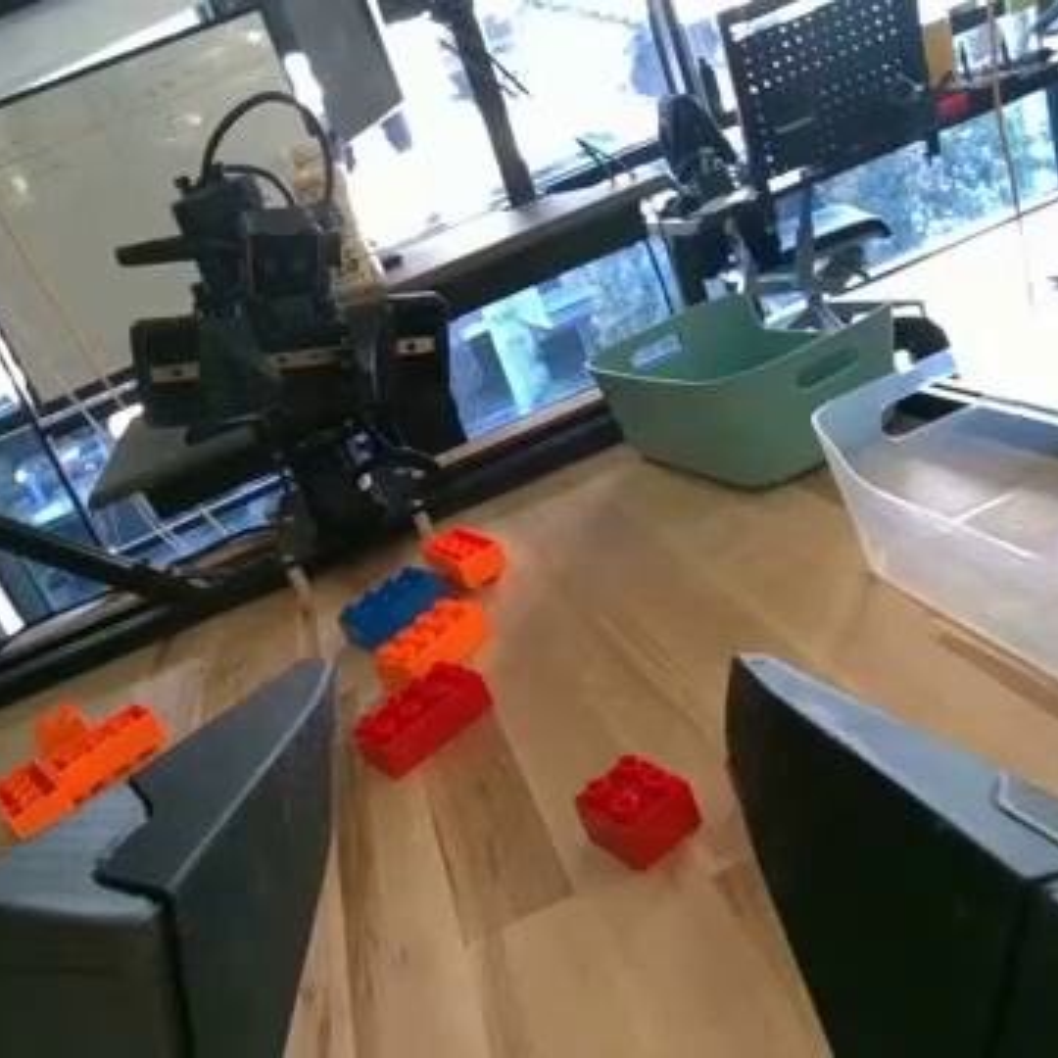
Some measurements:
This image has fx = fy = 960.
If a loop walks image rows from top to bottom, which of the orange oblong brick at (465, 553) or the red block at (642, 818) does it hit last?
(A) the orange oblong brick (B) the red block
(B)
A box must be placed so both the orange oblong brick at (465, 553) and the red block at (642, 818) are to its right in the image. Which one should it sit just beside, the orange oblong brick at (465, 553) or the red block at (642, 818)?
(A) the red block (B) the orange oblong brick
(B)
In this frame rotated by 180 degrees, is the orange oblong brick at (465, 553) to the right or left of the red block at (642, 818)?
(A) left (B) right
(B)
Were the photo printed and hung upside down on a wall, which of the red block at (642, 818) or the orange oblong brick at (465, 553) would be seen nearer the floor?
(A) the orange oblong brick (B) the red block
(A)
